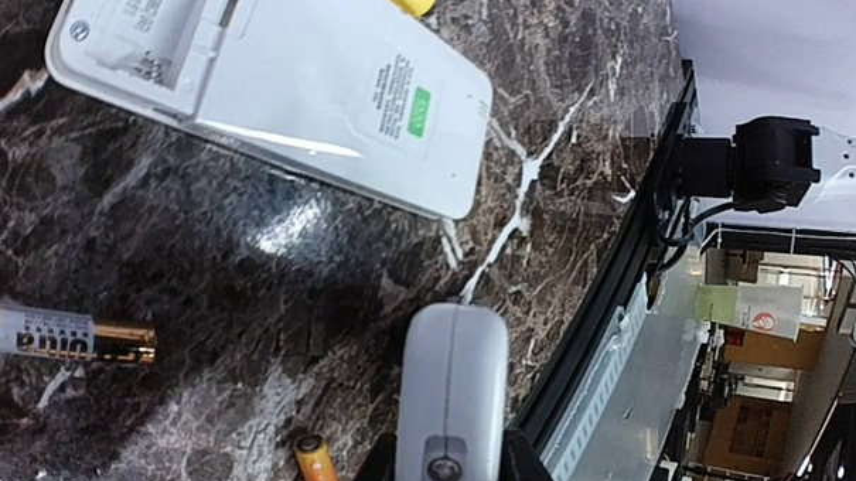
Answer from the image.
Input: After a quarter turn clockwise of the image, which of the smooth grey remote @ (450, 384) or the flat white remote @ (327, 81) lies closer to the left edge?
[a] the smooth grey remote [b] the flat white remote
Output: a
Input: First claim: the smooth grey remote @ (450, 384) is not nearer the camera than the flat white remote @ (327, 81). Second claim: the flat white remote @ (327, 81) is not nearer the camera than the smooth grey remote @ (450, 384). Which is mistaken, the second claim or the first claim?
[a] the second claim [b] the first claim
Output: b
